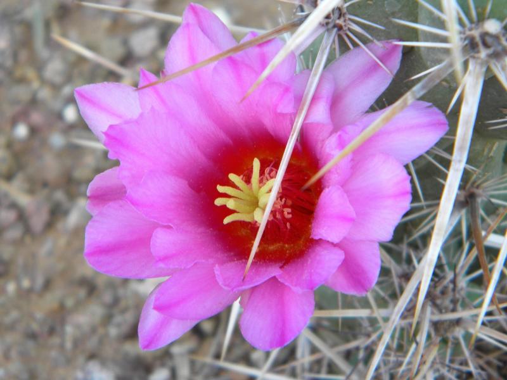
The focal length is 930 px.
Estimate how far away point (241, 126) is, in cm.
18.3
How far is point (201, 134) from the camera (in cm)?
18.1
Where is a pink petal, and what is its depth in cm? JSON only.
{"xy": [155, 148], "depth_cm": 17.1}
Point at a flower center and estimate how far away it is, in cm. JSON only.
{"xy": [281, 215], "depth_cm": 19.1}
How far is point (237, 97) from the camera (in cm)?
17.2
